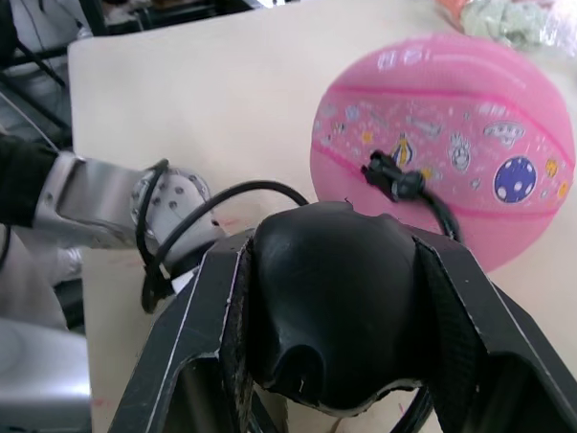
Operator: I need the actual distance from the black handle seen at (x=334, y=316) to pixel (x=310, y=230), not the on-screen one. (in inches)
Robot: 0.8
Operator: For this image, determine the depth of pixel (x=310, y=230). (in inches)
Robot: 3.1
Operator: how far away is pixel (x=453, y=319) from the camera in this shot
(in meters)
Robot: 0.064
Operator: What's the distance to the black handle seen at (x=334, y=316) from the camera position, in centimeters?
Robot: 6.6
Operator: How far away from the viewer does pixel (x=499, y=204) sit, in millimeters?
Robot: 217
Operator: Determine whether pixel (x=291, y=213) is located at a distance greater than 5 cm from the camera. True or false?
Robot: True
